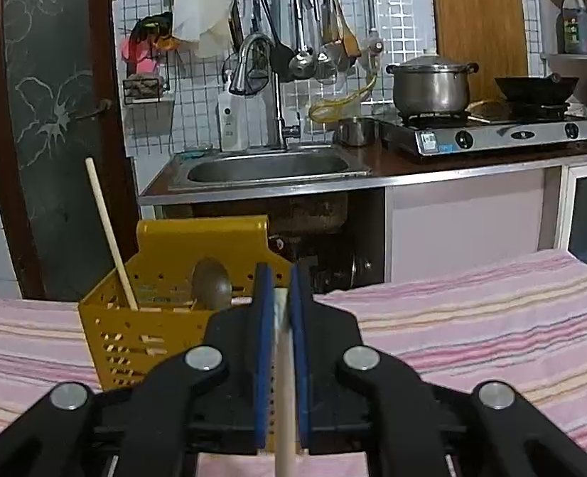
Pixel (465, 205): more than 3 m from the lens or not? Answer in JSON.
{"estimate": false}
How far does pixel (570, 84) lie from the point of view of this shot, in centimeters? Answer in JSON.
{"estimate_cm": 117.8}
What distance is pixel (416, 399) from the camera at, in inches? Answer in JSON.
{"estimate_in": 2.7}
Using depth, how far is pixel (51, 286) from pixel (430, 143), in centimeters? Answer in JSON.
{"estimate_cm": 163.2}
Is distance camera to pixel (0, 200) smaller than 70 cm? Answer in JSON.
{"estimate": false}
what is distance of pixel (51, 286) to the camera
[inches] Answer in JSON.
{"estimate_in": 68.1}
